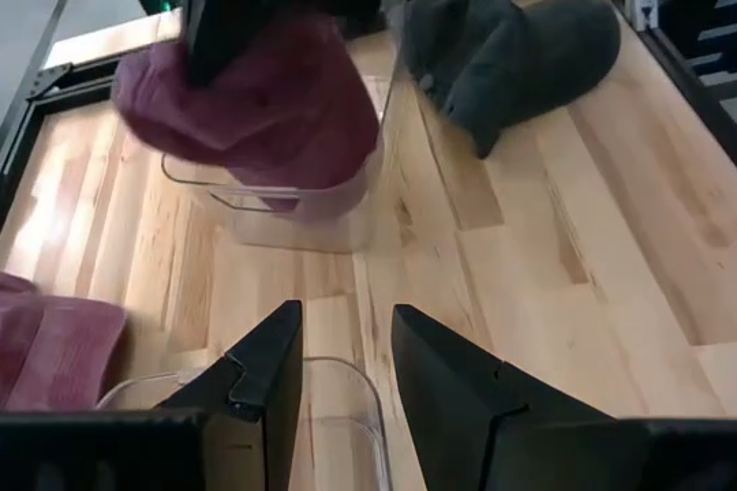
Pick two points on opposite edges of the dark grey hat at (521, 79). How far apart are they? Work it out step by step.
True size ≈ 17.4 cm
Opposite edges: (416, 79), (599, 79)
Apparent size = 599 - 416 = 183 px
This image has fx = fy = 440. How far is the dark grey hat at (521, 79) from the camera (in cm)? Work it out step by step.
Distance = focal length · true size / apparent size = 440 · 17.4 / 183 = 41.8 cm
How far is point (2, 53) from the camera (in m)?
2.741
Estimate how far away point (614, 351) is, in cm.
30.7
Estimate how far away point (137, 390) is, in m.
0.377
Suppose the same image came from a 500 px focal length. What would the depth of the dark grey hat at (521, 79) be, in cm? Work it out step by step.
Distance = focal length · true size / apparent size = 500 · 17.4 / 183 = 47.5 cm
